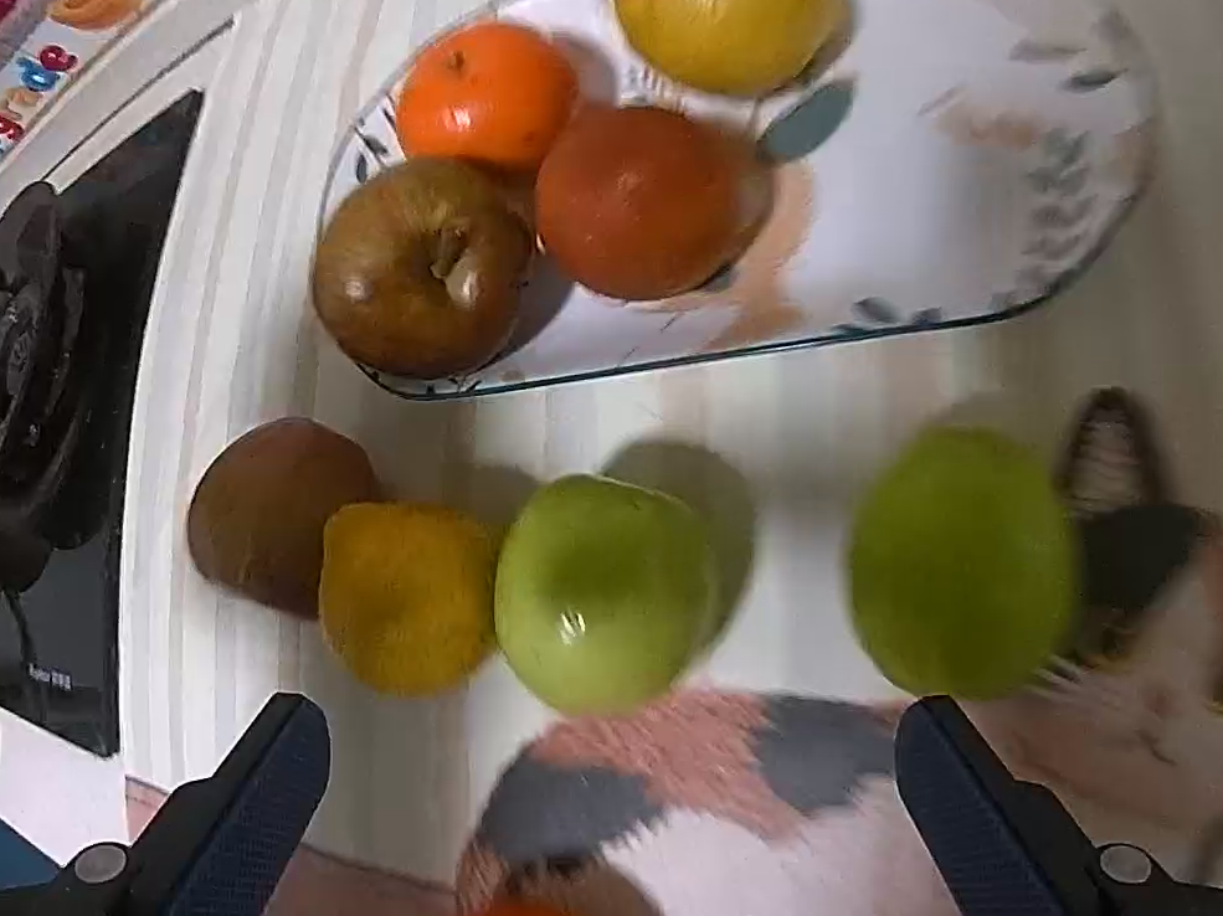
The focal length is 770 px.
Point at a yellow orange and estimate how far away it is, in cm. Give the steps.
Pixel: (407, 600)
Endpoints: (402, 698), (413, 501)
Size in the image = √((413 - 402)² + (698 - 501)²) = 197 px
True size ≈ 5.3 cm
Distance from the camera = focal length · true size / size in the image = 770 · 5.3 / 197 = 20.7 cm
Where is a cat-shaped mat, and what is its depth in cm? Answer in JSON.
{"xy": [1087, 767], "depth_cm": 15.7}
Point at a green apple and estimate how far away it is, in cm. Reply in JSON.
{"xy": [602, 593], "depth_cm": 17.0}
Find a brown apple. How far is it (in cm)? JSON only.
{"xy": [422, 267], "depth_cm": 19.3}
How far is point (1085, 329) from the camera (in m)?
0.172
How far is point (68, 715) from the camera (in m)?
0.348
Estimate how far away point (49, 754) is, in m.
0.365
